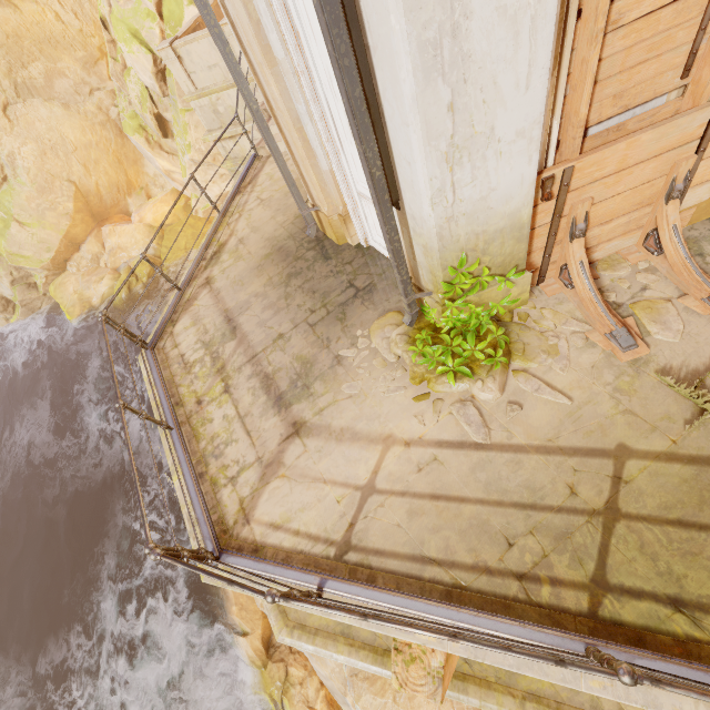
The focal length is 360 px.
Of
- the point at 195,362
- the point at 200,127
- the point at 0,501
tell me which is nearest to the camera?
the point at 195,362

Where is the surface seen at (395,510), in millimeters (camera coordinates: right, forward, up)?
(424, 3717, -1632)

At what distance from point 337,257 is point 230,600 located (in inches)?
451

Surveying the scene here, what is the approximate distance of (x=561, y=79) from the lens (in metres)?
2.89

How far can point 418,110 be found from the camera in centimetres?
247

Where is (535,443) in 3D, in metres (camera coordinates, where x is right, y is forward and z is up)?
(1.85, 3.65, -0.91)

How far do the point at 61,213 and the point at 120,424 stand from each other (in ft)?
45.2

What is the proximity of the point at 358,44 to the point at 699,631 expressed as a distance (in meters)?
4.88

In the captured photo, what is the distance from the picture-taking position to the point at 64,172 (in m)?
20.6

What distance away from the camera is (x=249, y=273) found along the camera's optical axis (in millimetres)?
6613

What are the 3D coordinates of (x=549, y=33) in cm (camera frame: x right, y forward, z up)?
(126, 229, 207)

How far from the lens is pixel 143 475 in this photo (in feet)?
52.6

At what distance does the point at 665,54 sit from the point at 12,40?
999 inches

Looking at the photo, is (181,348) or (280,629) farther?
(280,629)

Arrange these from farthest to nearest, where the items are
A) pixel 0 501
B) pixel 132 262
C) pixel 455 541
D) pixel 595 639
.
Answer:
pixel 132 262, pixel 0 501, pixel 455 541, pixel 595 639

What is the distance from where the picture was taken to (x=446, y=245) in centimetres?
348

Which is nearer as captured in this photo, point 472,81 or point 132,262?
point 472,81

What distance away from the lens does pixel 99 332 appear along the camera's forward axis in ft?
75.7

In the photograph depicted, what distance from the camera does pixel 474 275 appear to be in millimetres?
3914

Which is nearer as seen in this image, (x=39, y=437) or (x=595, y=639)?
(x=595, y=639)

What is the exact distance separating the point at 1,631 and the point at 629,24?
78.9 feet

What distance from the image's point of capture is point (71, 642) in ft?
42.9

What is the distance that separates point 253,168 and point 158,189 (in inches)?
793
